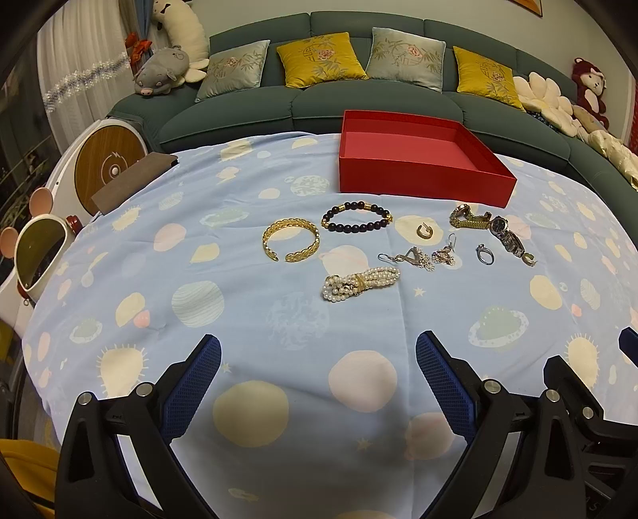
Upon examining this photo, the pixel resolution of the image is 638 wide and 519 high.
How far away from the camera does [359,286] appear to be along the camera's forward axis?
0.20 meters

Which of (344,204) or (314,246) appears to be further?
(344,204)

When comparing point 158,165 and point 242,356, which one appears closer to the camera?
point 242,356

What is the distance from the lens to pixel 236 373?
162 millimetres

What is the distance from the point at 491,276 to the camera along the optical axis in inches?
7.92

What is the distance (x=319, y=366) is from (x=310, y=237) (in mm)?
132

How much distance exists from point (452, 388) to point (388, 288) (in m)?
0.13

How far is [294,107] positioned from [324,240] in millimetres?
858

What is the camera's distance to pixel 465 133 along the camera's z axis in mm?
357

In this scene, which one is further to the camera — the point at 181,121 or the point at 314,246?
the point at 181,121

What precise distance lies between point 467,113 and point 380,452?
1.13 metres

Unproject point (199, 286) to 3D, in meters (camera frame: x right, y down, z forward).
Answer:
(-0.109, 0.016, 0.204)

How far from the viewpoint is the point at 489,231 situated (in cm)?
24.1

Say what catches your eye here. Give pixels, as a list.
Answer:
- gold cuff bracelet (290, 239)
- empty red cardboard tray (419, 159)
- white pearl strand (361, 281)

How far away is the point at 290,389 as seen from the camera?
6.07 inches

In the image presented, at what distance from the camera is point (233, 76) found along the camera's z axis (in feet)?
3.23

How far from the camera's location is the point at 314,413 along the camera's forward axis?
0.465 ft

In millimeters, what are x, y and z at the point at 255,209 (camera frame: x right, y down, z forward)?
(-80, -72, 290)
